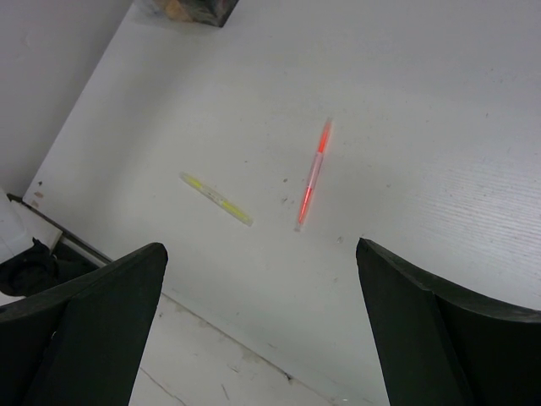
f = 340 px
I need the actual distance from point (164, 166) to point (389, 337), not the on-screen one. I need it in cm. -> approx 48.3 centimetres
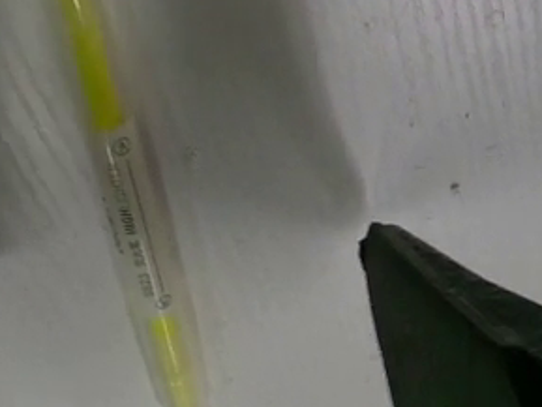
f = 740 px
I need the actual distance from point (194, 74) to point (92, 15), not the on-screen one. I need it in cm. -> approx 2.1 centimetres
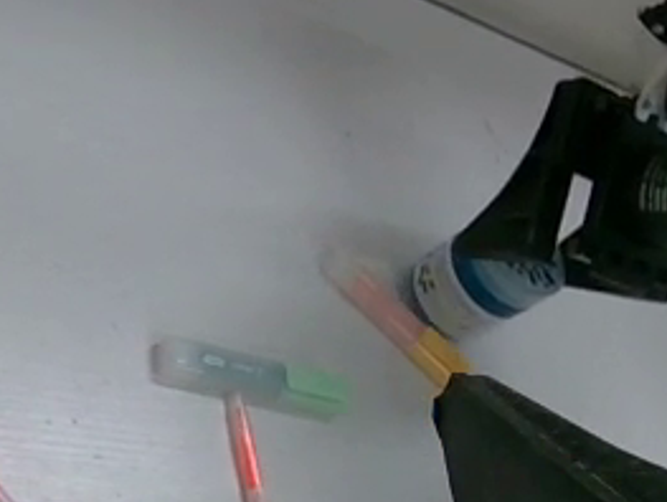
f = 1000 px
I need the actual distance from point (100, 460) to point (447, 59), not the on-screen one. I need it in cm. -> approx 49.7 centimetres
